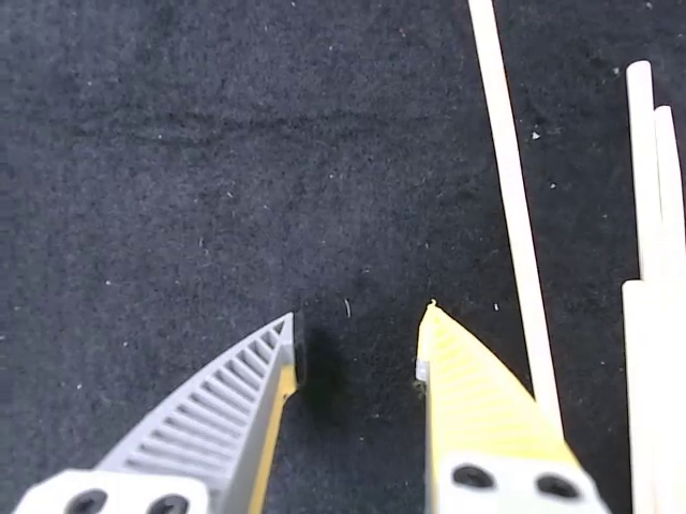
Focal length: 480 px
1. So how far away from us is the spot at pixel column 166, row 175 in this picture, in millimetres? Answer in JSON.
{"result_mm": 140}
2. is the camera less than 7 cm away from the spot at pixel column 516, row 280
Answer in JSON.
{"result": false}
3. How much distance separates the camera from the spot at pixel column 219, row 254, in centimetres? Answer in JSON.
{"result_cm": 13.8}
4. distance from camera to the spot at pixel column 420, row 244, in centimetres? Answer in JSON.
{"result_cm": 14.0}
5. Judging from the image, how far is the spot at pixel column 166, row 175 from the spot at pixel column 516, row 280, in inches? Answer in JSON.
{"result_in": 4.1}
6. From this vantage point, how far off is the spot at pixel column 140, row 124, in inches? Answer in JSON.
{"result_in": 5.6}
